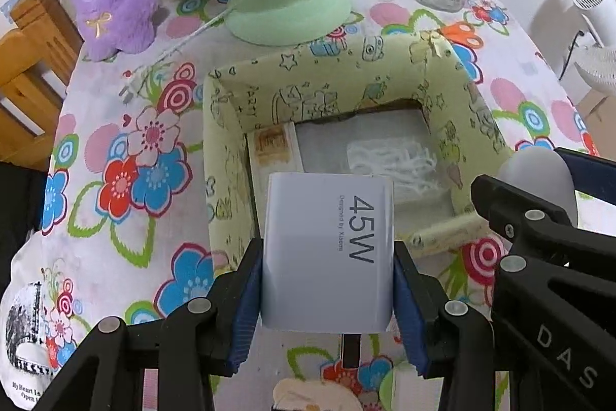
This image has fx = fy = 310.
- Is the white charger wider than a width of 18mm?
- Yes.
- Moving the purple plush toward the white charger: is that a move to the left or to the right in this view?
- Right.
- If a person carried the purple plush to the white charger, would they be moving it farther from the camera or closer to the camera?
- Closer.
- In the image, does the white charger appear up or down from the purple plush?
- Down.
